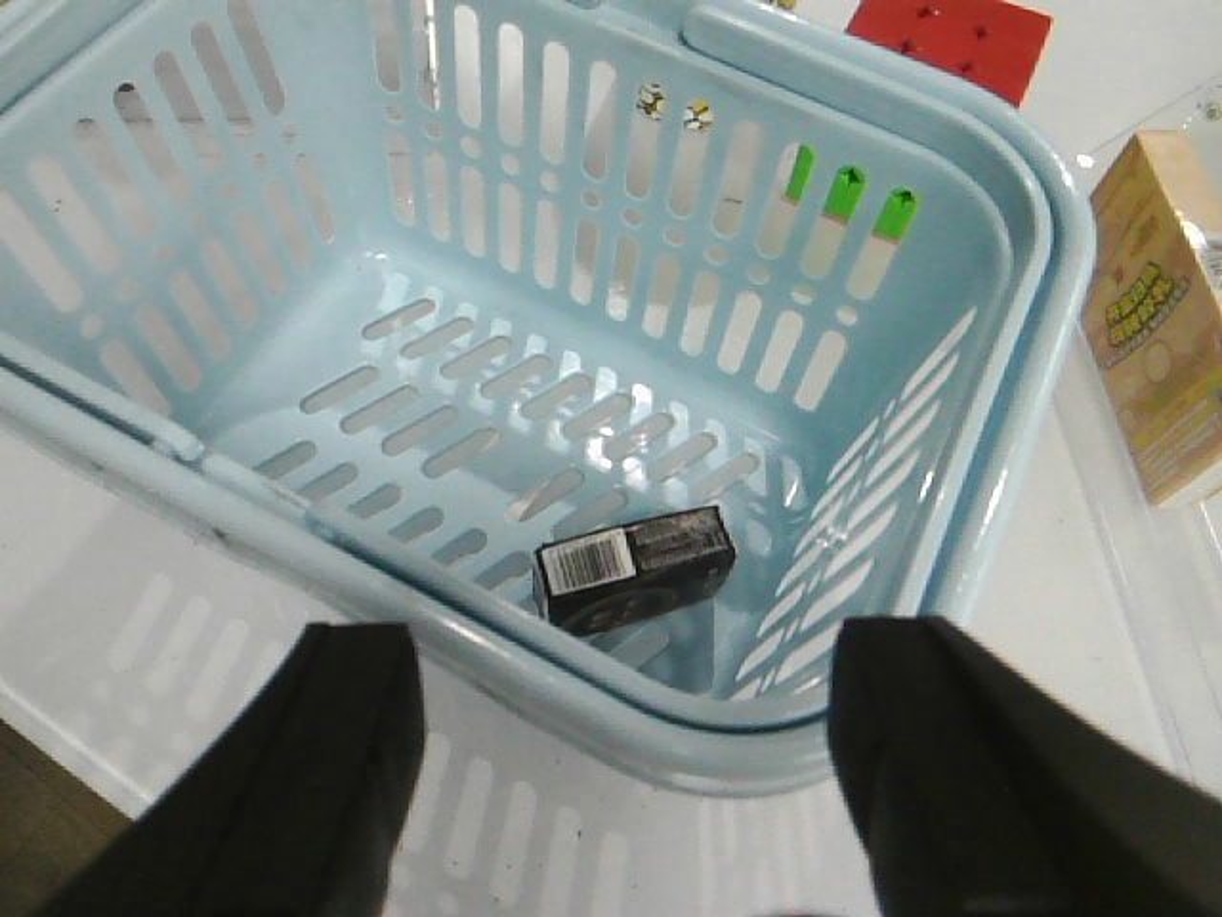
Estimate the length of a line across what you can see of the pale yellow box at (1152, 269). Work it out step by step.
Actual size ≈ 16.7 cm
Endpoints: (1152, 132), (1152, 501)
Apparent size = 501 - 132 = 369 px
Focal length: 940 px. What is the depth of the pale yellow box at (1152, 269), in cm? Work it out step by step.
Distance from the camera = focal length × actual size / apparent size = 940 × 16.7 / 369 = 42.5 cm
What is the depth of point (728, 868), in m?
0.35
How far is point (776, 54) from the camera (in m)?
0.30
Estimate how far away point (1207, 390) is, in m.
0.39
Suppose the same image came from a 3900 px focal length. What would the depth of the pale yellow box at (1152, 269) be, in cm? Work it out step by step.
Distance from the camera = focal length × actual size / apparent size = 3900 × 16.7 / 369 = 176.5 cm
